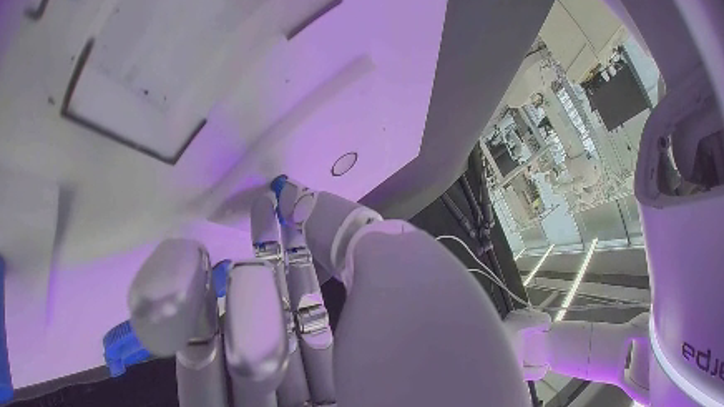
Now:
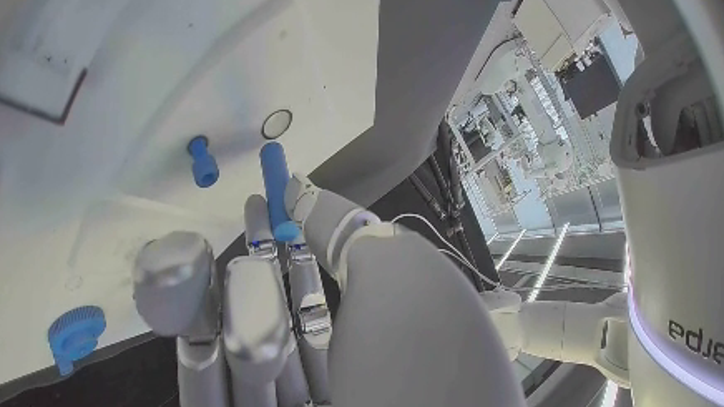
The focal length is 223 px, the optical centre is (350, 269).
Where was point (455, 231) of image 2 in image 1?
[486, 250]
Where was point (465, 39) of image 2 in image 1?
[503, 77]
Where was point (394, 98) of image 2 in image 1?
[438, 133]
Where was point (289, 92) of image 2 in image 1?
[358, 137]
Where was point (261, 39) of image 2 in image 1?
[344, 95]
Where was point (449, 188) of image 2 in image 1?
[479, 205]
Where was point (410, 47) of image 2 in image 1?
[457, 91]
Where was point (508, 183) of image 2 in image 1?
[536, 198]
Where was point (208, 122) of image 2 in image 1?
[289, 162]
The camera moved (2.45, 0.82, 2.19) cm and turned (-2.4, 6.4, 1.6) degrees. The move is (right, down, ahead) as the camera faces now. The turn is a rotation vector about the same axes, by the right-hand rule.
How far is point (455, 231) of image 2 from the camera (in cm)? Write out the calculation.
Same point in image 1: (486, 250)
Lens distortion: too large to triangulate
Estimated depth ≈ 62.6 cm
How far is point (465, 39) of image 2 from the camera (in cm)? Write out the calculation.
Same point in image 1: (503, 77)
Lens distortion: too large to triangulate
Estimated depth ≈ 16.4 cm
